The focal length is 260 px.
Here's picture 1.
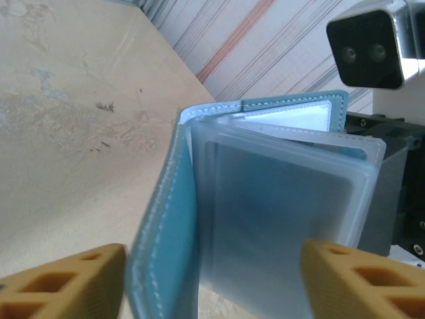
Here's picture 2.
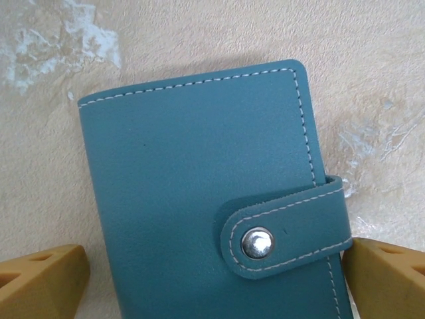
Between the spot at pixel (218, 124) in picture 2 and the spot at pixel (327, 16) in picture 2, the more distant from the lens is the spot at pixel (327, 16) in picture 2.
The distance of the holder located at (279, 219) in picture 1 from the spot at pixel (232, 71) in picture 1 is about 0.65 m.
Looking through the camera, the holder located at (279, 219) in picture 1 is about 0.10 m away.
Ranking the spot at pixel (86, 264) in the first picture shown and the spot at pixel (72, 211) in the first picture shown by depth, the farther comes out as the spot at pixel (72, 211) in the first picture shown.
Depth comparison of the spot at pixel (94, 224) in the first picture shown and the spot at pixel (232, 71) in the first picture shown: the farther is the spot at pixel (232, 71) in the first picture shown.
